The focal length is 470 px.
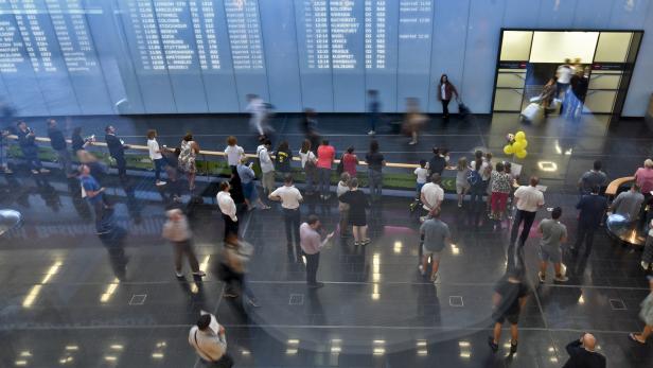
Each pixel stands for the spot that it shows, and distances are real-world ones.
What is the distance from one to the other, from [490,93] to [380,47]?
3589 millimetres

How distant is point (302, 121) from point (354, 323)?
8.55m

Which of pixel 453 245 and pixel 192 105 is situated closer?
pixel 453 245

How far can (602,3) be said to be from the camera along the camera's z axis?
12578mm

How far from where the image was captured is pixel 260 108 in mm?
13203

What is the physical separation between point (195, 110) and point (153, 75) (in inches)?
65.7

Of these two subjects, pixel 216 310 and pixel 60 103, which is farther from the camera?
pixel 60 103

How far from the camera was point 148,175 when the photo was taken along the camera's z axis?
11.4 meters

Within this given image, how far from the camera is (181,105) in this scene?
15.5 m

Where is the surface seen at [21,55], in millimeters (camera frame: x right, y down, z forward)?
(-9702, -4083, 15102)

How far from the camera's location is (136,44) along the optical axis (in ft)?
47.7

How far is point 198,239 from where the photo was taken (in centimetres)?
909

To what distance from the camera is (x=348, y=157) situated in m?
9.62

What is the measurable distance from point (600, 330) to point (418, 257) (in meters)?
2.90

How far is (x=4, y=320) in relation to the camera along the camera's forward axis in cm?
736

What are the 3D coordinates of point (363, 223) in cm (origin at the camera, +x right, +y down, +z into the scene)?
(64, 68, 828)

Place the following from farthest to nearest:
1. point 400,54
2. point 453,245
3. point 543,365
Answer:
point 400,54 → point 453,245 → point 543,365

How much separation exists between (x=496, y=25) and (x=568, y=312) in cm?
885

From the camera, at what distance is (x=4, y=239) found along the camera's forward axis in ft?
31.0

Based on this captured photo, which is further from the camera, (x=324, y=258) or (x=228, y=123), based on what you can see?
(x=228, y=123)

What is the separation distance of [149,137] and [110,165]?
6.68 ft

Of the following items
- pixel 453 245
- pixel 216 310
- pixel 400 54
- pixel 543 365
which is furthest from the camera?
pixel 400 54

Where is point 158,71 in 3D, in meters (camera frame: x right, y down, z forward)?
(-5.31, -3.55, 14.98)
